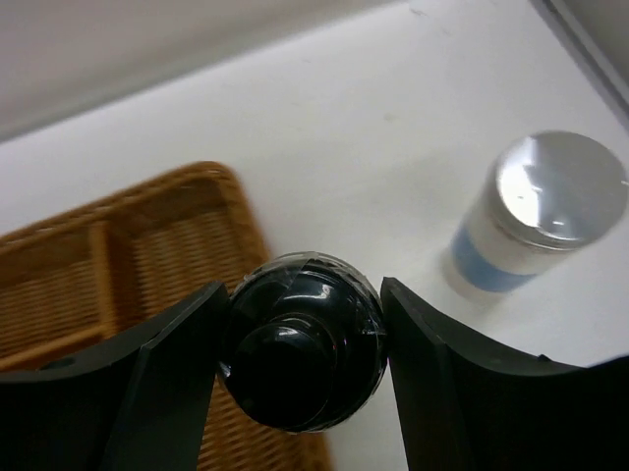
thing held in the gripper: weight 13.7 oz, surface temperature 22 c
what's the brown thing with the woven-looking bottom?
a divided tray or basket
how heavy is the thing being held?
it weighs 13.7 oz.
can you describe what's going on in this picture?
a black gripper is holding a round, shiny object with a black top over a white surface. there's a brown divided tray on the left, and a pale container with a silver lid and a blue band on the right.
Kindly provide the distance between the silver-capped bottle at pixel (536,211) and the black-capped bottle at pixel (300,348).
133 millimeters
